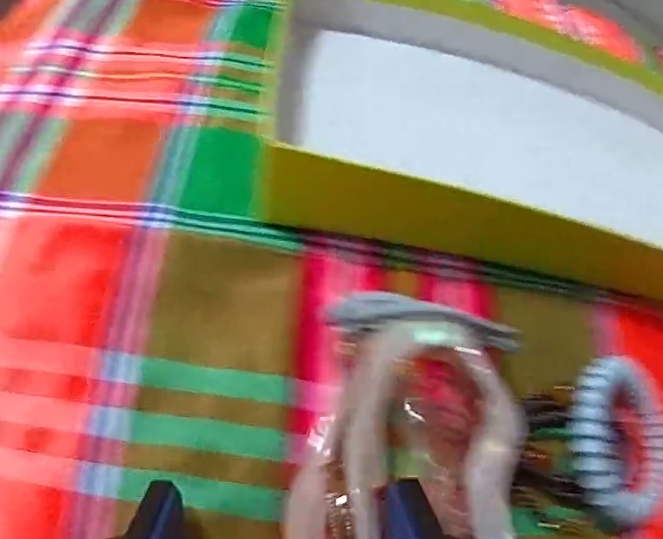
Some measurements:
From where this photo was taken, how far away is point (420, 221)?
About 17.1 cm
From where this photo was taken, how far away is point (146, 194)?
About 17.5 cm
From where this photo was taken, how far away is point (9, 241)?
About 15.3 cm
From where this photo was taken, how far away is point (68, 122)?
About 19.1 cm
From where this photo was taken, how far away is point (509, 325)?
About 17.3 cm
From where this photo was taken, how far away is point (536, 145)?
About 23.9 cm
